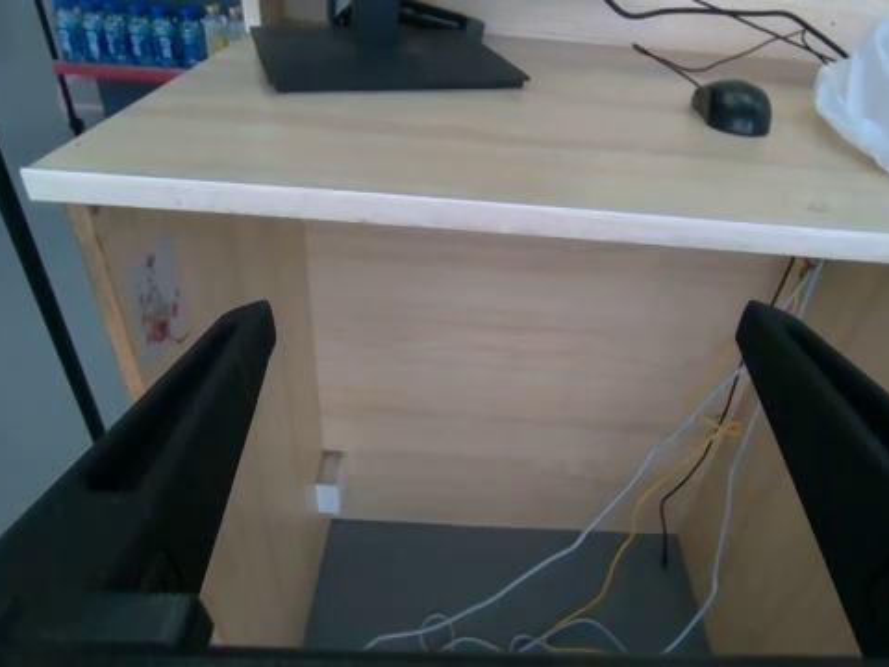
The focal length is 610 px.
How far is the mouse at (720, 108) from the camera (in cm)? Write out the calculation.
Physical size ~ 6.2 cm
Edges: (693, 108), (769, 108)
Apparent size = 769 - 693 = 76 px
Distance = focal length * physical size / apparent size = 610 * 6.2 / 76 = 49.8 cm
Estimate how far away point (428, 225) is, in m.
0.353
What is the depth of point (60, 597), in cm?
6.6
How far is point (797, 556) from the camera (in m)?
0.892
